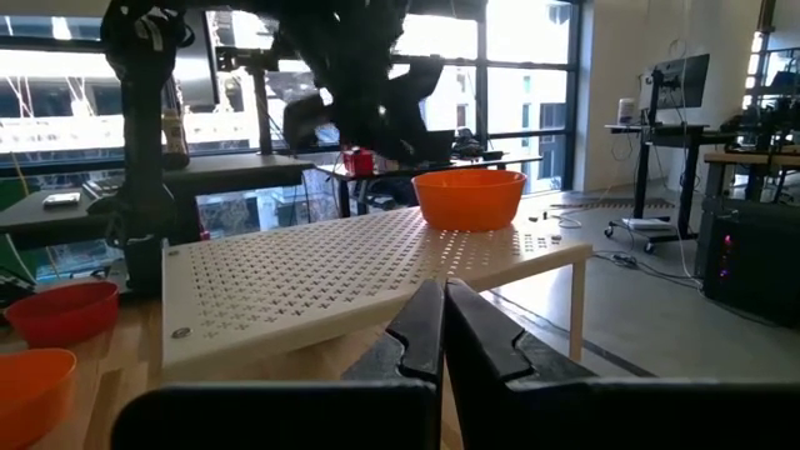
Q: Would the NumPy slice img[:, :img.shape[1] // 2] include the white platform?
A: Yes.
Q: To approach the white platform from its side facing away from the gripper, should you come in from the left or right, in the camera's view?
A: Left.
